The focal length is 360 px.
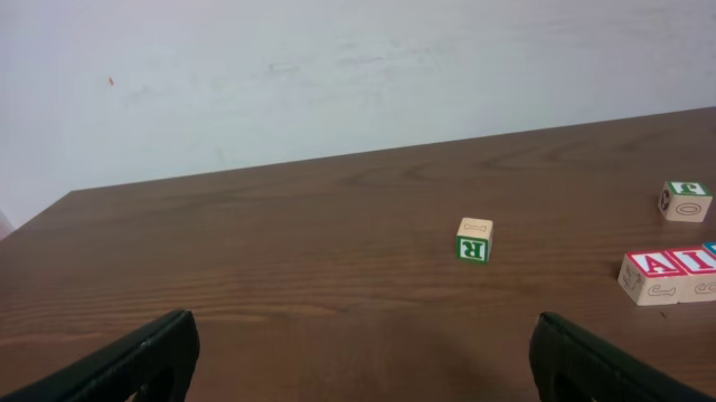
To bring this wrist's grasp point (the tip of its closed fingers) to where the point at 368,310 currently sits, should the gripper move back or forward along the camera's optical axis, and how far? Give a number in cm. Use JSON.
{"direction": "forward", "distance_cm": 22.3}

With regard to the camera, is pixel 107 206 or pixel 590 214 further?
pixel 107 206

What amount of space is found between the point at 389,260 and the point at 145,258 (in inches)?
11.70

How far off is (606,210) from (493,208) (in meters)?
0.116

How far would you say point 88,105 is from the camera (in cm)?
60.3

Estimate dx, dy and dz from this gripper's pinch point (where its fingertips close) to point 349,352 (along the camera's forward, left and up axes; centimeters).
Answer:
(18.9, 0.8, -8.5)

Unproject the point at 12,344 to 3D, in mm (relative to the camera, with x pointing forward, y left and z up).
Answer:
(344, 332, -137)

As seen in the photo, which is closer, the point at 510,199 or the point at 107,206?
the point at 510,199

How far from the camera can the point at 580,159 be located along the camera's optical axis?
1.617 feet

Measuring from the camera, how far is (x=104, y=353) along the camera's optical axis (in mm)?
68

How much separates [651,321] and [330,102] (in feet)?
1.634

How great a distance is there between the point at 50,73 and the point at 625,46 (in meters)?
0.915

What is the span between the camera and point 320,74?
1.911 ft

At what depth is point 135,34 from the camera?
55.2cm

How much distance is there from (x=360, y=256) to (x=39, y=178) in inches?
26.16

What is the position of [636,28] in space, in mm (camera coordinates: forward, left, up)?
(552, -421, 266)

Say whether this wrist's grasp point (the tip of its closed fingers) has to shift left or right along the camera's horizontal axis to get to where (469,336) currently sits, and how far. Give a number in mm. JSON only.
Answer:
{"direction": "right", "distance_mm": 84}

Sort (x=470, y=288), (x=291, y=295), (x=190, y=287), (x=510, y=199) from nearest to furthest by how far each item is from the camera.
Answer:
(x=470, y=288) < (x=291, y=295) < (x=190, y=287) < (x=510, y=199)

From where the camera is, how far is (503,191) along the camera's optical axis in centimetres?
45.1

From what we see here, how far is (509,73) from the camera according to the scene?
581 millimetres

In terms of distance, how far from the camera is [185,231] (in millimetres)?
478

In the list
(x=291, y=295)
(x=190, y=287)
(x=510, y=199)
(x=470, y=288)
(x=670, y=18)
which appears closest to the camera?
(x=470, y=288)

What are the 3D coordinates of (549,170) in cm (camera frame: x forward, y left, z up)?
(47.8, -24.9, 4.1)

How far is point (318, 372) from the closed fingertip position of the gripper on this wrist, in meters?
0.204

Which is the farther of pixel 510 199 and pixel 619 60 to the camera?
pixel 619 60

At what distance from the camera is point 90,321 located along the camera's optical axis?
0.356m

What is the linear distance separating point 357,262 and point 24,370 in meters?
0.308
